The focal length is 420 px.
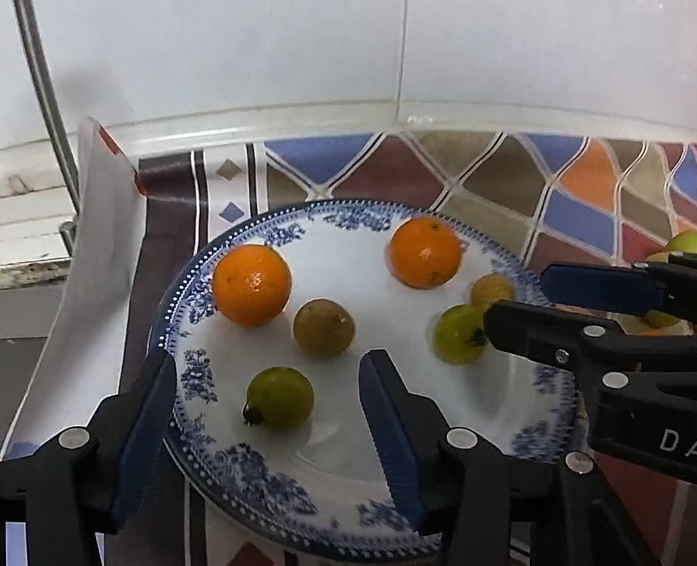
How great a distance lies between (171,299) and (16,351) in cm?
12.0

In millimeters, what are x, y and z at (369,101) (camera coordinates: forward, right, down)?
(298, 20, -137)

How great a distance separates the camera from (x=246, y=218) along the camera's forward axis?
280mm

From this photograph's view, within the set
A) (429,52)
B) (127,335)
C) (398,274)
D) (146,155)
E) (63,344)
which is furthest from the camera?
(429,52)

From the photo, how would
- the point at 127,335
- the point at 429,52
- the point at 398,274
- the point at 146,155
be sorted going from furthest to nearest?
the point at 429,52, the point at 146,155, the point at 398,274, the point at 127,335

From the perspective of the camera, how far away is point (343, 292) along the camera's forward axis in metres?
0.235

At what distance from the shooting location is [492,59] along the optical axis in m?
0.296

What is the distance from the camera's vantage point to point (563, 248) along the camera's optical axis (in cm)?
28.8

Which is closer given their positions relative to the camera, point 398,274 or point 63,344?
point 63,344

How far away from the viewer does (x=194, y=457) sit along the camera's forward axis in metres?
0.148

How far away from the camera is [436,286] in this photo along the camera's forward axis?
0.241 m

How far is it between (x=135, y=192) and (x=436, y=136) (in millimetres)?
225

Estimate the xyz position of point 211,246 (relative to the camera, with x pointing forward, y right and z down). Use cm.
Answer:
(23.7, -8.1, -2.1)

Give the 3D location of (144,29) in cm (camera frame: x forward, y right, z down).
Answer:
(21.2, -12.7, -16.6)

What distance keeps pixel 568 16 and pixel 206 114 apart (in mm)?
323

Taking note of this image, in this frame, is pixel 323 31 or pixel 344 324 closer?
pixel 344 324

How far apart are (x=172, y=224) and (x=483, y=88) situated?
0.270 meters

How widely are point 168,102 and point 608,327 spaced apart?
0.287 m

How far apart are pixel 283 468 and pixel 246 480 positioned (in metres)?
0.016

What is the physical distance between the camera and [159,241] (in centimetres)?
25.2

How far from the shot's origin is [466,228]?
271 millimetres

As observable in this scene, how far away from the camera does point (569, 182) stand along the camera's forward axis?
35.1 cm

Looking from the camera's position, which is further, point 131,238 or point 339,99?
point 339,99
